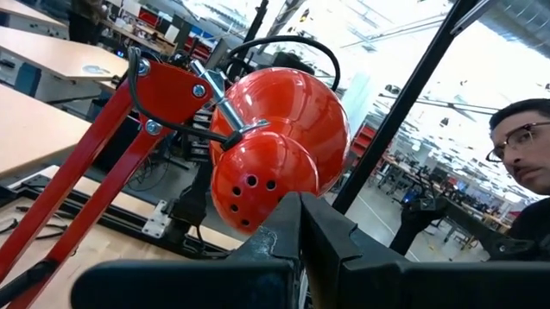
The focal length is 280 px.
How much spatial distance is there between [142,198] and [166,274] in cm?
254.1

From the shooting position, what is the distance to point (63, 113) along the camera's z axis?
1183 millimetres

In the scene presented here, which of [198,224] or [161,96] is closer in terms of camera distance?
[161,96]

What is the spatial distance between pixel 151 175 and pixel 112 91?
95.4cm

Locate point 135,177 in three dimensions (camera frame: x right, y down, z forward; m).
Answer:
(-1.217, 0.200, 2.438)

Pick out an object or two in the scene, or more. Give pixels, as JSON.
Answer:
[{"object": "vented back cap", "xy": [262, 176]}]

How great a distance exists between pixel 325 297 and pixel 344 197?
0.70m

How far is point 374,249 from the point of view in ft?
0.20

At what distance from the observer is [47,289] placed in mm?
496

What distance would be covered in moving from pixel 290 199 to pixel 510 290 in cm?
6.6

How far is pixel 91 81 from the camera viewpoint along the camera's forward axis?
200.8 cm

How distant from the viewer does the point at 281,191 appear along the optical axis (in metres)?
0.13

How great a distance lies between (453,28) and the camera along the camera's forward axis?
644mm

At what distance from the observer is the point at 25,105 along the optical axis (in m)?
1.08

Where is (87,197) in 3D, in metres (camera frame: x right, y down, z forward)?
(-0.508, 0.116, 0.751)

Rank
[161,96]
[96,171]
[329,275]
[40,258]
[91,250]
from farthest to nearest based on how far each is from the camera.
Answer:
[96,171], [91,250], [40,258], [161,96], [329,275]

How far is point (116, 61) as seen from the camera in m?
3.01

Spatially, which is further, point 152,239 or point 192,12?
point 192,12
